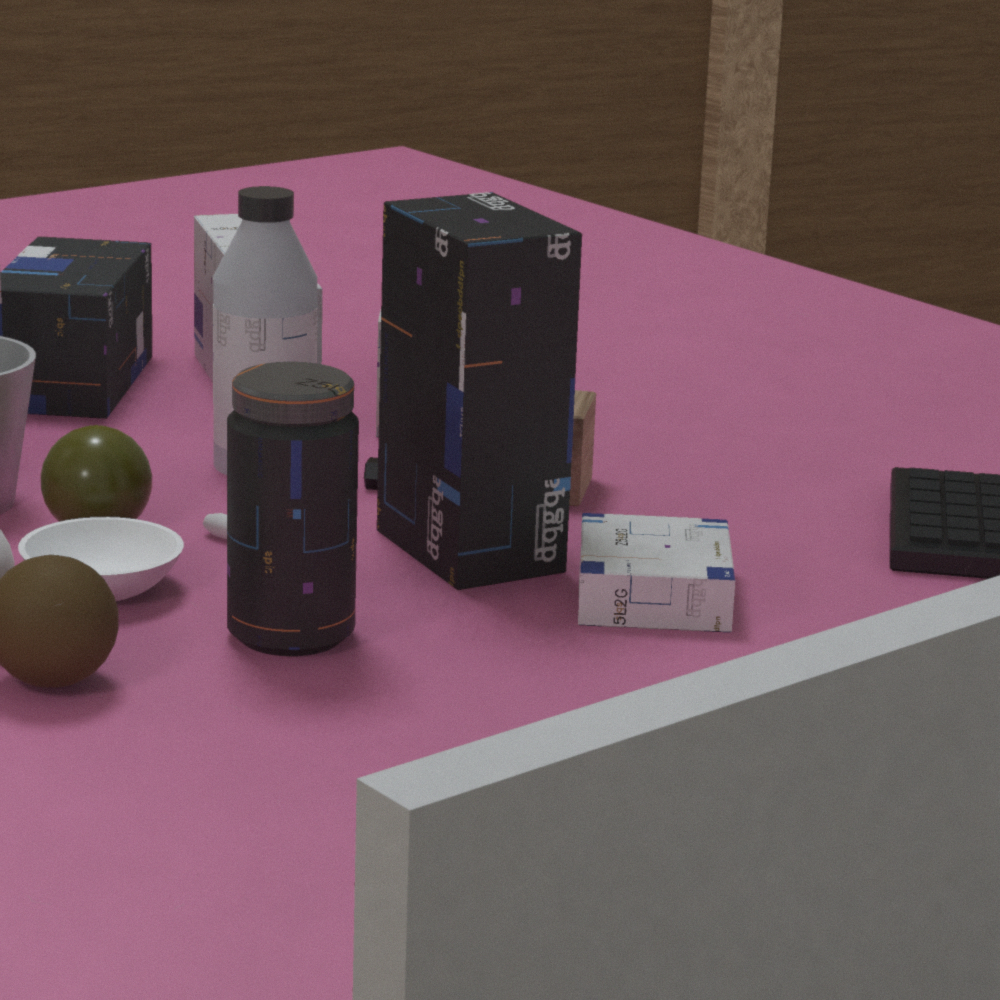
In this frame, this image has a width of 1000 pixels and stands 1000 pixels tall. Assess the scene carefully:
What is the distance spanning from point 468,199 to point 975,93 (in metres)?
3.227

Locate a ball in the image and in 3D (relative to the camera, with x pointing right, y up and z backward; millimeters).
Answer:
[55,621], at (-192, -52, -1120)

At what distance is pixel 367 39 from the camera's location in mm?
3854

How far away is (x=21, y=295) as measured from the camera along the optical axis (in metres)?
1.494

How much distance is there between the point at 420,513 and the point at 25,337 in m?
0.323

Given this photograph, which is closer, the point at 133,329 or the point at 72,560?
the point at 72,560

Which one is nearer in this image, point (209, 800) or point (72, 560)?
point (209, 800)

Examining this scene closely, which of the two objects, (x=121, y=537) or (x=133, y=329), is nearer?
(x=121, y=537)

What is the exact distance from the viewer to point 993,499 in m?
1.386

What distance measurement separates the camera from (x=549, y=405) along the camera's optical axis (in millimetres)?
1271

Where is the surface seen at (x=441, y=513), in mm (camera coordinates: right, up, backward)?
(-29, -7, -1284)

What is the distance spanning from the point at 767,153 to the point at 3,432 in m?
3.014

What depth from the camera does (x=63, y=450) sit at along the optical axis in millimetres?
1309

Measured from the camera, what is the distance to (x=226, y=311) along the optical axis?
4.588 feet

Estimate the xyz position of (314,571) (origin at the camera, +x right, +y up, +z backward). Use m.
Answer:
(-0.084, -0.032, -1.178)

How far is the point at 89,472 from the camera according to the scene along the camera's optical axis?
130.1 centimetres

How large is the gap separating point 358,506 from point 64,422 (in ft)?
0.714

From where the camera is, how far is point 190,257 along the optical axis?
1874 millimetres
